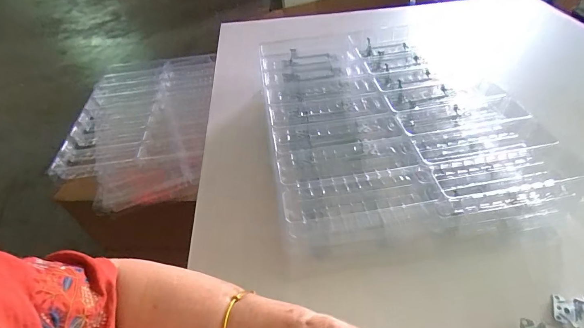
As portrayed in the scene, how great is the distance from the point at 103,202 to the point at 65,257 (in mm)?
439

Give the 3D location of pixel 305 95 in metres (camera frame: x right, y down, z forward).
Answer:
(0.022, -0.112, 0.527)

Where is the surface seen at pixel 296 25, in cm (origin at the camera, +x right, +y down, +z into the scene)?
(1.3, -40.3, 94.5)

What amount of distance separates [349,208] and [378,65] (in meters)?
0.307

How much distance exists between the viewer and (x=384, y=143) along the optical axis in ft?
1.383

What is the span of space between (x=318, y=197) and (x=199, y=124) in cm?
43.5

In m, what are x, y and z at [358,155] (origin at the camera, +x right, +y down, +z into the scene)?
(0.088, -0.011, 0.421)

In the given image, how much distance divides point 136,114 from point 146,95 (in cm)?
8.4

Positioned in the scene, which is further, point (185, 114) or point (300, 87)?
point (185, 114)

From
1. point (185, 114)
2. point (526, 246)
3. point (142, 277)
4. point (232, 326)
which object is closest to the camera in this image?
point (232, 326)

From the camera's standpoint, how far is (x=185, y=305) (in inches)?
11.40

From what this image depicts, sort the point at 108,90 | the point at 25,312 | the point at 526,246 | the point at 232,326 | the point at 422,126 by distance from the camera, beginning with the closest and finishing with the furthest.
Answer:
the point at 25,312 → the point at 232,326 → the point at 526,246 → the point at 422,126 → the point at 108,90

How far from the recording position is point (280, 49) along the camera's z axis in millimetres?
607

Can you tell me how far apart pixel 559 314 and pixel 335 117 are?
34.4 centimetres

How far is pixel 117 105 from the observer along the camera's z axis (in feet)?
2.696

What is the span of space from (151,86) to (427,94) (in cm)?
70.8

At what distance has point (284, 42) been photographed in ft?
1.979

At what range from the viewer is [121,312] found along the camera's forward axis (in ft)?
1.003

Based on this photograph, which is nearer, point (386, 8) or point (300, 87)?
point (300, 87)

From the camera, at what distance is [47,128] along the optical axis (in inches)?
69.64

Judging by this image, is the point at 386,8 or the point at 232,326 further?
the point at 386,8

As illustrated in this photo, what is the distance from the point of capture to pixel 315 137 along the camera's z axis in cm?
45.5

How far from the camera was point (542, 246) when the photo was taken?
0.371 meters
